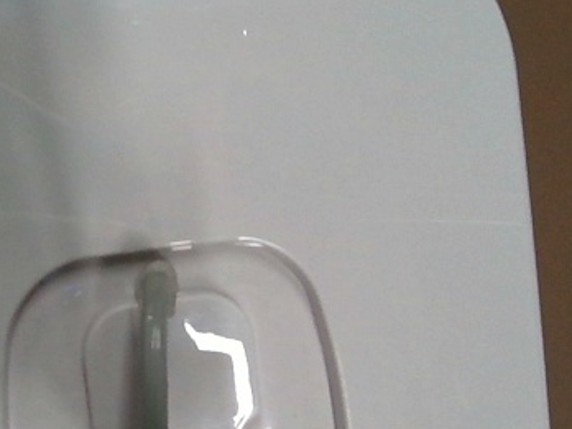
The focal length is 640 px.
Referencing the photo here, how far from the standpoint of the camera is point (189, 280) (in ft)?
0.649

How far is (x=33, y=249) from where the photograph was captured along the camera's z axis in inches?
7.11

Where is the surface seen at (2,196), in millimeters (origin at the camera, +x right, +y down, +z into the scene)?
(-83, -6, 178)

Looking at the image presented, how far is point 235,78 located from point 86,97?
45 mm

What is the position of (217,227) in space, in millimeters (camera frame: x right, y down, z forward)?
(-22, 4, 199)

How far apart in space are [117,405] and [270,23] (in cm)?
12.6

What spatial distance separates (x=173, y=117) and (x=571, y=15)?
0.291 metres

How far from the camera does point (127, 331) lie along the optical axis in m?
0.191

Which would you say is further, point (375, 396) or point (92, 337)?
point (375, 396)

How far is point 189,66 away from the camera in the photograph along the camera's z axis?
0.194m

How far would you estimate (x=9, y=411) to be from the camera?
0.178m

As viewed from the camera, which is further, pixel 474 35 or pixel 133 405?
pixel 474 35

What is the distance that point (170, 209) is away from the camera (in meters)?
0.194

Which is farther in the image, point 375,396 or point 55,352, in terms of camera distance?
point 375,396

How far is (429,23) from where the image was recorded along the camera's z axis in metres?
0.214

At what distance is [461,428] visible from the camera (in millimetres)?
214

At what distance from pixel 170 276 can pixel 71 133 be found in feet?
0.170

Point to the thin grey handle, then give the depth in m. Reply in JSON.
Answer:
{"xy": [153, 355], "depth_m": 0.168}
